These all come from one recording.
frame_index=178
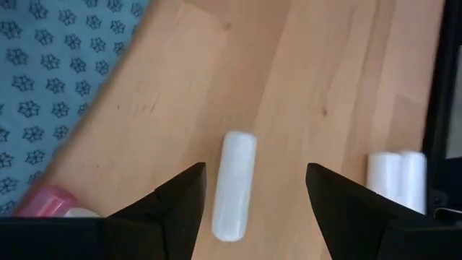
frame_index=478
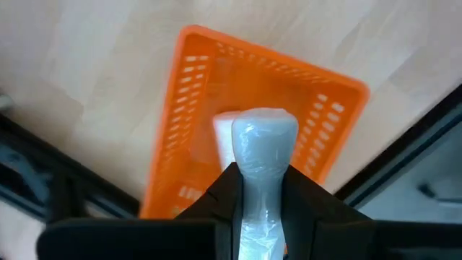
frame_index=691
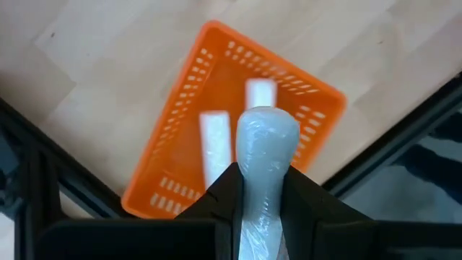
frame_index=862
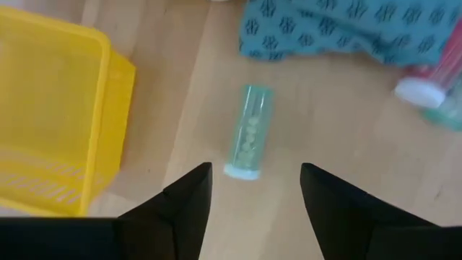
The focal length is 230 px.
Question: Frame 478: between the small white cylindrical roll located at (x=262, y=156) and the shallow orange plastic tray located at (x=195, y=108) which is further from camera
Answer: The shallow orange plastic tray

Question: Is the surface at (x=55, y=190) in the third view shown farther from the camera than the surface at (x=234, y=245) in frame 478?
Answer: Yes

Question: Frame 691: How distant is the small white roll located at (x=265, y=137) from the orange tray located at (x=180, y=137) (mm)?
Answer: Around 144 mm

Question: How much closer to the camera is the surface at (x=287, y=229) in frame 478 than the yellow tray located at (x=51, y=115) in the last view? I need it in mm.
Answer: 102 mm

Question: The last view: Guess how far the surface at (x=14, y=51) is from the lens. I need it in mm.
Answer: Around 179 mm

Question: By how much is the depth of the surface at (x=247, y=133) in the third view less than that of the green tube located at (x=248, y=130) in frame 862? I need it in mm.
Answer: 80 mm

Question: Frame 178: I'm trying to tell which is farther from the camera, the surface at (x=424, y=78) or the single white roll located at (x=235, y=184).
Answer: The surface at (x=424, y=78)

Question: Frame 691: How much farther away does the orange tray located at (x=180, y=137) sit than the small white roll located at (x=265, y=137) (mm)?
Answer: Around 131 mm

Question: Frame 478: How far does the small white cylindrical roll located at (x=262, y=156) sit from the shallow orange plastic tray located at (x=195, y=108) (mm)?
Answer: Around 114 mm

